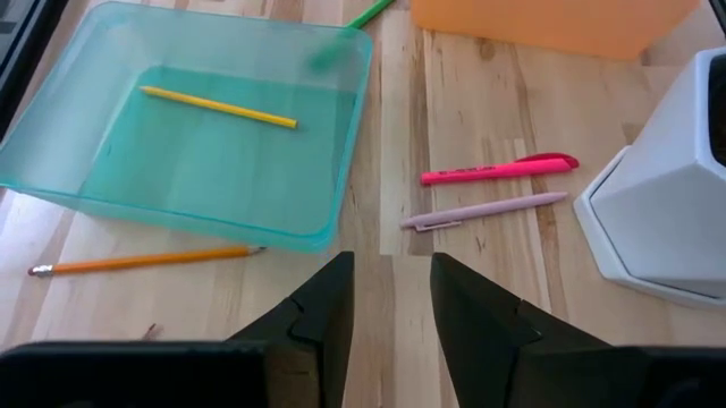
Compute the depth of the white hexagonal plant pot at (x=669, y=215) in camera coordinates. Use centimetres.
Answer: 20.8 centimetres.
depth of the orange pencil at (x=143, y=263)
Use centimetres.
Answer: 30.0 centimetres.
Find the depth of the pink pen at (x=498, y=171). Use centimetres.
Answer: 31.8 centimetres.
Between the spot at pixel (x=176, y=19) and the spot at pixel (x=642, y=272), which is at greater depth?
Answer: The spot at pixel (x=176, y=19).
